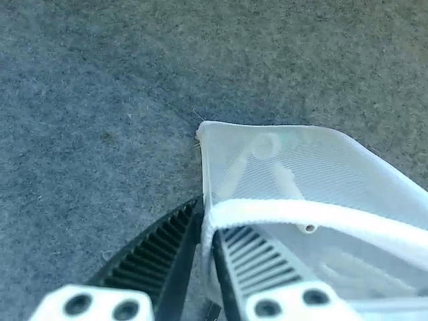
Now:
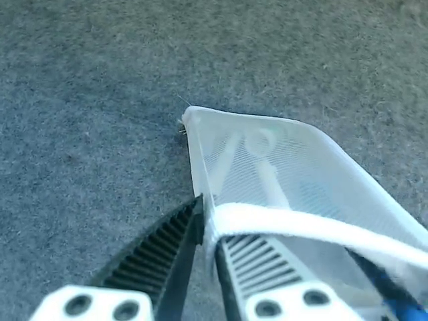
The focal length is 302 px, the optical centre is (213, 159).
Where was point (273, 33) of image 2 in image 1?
[331, 60]
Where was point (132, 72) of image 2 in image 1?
[186, 65]
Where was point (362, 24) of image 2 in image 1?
[418, 73]
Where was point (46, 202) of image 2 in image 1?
[74, 174]
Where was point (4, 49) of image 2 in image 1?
[65, 12]
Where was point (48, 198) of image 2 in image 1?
[76, 170]
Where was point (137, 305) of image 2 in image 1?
on the gripper
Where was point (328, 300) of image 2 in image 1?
on the gripper
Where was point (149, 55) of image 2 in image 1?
[207, 52]
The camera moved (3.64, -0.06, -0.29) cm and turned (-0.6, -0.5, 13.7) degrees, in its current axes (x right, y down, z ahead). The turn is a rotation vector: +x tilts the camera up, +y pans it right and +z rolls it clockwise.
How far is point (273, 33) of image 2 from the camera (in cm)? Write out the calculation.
Match in image 1: (331, 60)
Lens distortion: small
With the camera's turn undone = (331, 60) rotated by (0.6, 0.5, -13.7) degrees = (307, 31)
Parallax in x = 307 - 273 = 34 px
Pixels from centre = 307 - 213 = 94 px
Depth = (focal length · move right - pixels from centre · move ahead) / parallax = (302 · 3.64 - 94 · (-0.29)) / 34 = (1099.28 - (-27.26)) / 34 = 1126.54 / 34 = 33.1 cm
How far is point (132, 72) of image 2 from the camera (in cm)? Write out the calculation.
Match in image 1: (186, 65)
Lens distortion: small
With the camera's turn undone = (186, 65) rotated by (0.6, 0.5, -13.7) degrees = (167, 70)
Parallax in x = 167 - 132 = 35 px
Pixels from centre = 167 - 213 = -46 px
Depth = (focal length · move right - pixels from centre · move ahead) / parallax = (302 · 3.64 - (-46) · (-0.29)) / 35 = (1099.28 - 13.34) / 35 = 1085.94 / 35 = 31.0 cm
